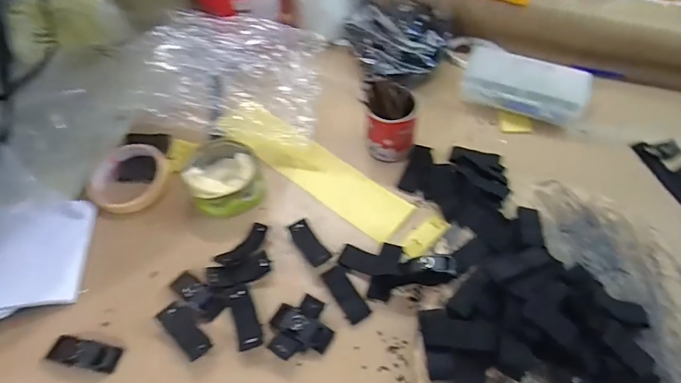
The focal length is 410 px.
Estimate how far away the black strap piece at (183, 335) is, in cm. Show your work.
Edge pixels: (167, 305), (204, 354)
Actual size ~ 5.9 cm
Size in the image = sqrt((204 - 167)**2 + (354 - 305)**2) = 61 px
Distance = focal length * actual size / size in the image = 410 * 5.9 / 61 = 39.7 cm
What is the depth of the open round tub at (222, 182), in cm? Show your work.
Edge pixels: (181, 177), (263, 177)
Actual size ~ 9.5 cm
Size in the image = 263 - 181 = 82 px
Distance = focal length * actual size / size in the image = 410 * 9.5 / 82 = 47.5 cm
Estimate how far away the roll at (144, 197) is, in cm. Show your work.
Edge pixels: (89, 179), (168, 179)
Actual size ~ 9.3 cm
Size in the image = 168 - 89 = 79 px
Distance = focal length * actual size / size in the image = 410 * 9.3 / 79 = 48.3 cm
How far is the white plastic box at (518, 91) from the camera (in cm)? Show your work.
Edge pixels: (464, 69), (588, 104)
Actual size ~ 17.8 cm
Size in the image = sqrt((588 - 464)**2 + (104 - 69)**2) = 129 px
Distance = focal length * actual size / size in the image = 410 * 17.8 / 129 = 56.6 cm
